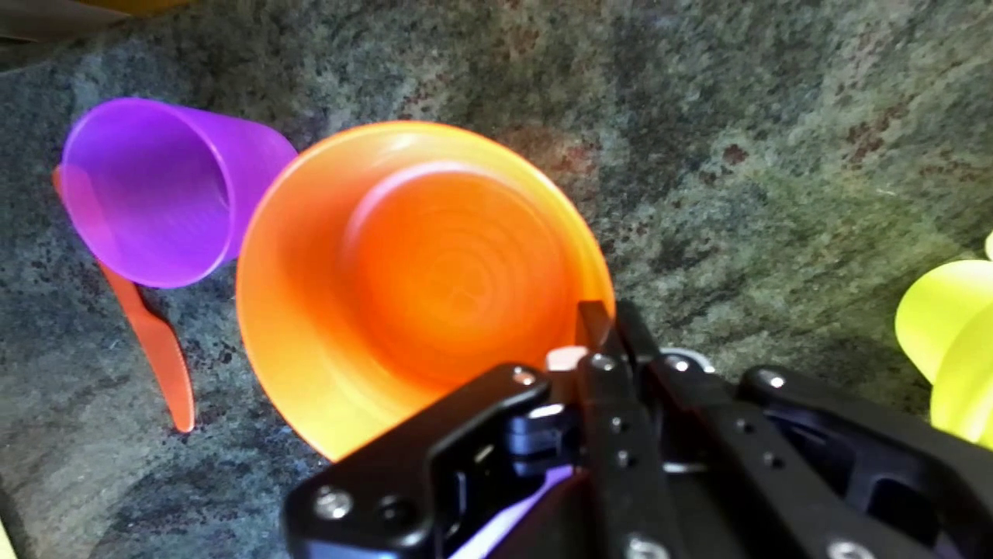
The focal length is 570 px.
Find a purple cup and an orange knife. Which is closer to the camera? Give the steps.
Purple cup: at (171, 168), depth ≈ 28.2 cm
Orange knife: at (153, 331), depth ≈ 34.6 cm
Comparison: 28.2 < 34.6
Closer to the camera: purple cup
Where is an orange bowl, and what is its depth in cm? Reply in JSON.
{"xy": [422, 265], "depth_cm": 21.2}
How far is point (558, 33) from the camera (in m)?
0.271
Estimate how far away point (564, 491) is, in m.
0.091
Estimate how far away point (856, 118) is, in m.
0.262
